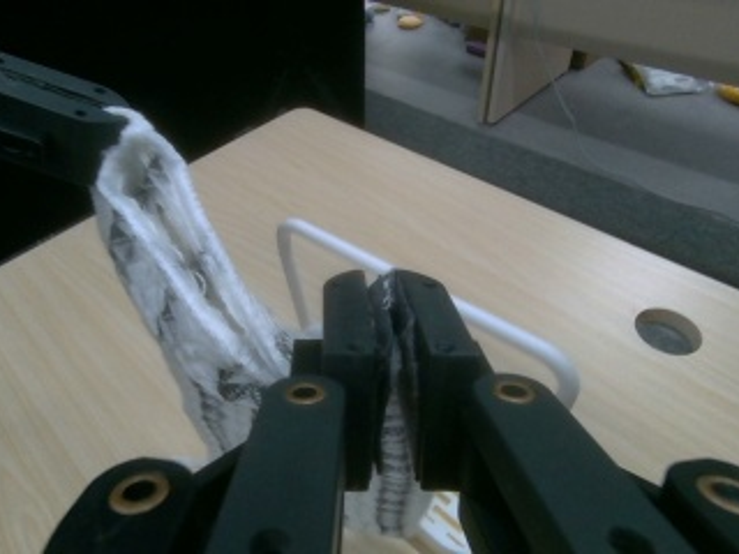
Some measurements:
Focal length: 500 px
[INFO] the surface at x=680, y=220 distance from lens (metres): 1.48
[INFO] the surface at x=502, y=121 distance from lens (metres): 1.88
[INFO] depth of the surface at x=675, y=236 (metres): 1.44
